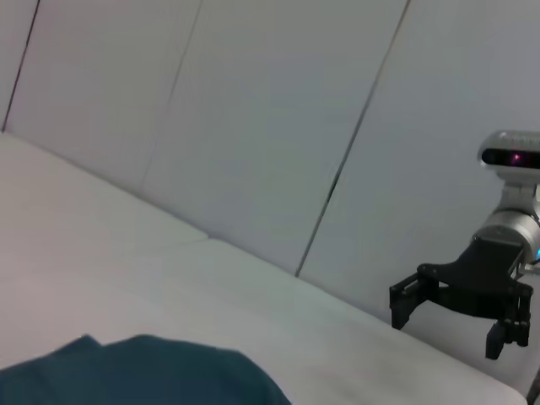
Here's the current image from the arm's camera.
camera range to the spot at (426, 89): 79.5 centimetres
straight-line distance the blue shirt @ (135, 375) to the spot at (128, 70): 70.8 centimetres
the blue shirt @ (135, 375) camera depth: 45.6 centimetres
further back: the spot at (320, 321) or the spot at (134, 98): The spot at (134, 98)
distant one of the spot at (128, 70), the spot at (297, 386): The spot at (128, 70)
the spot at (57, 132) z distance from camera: 110.1 centimetres
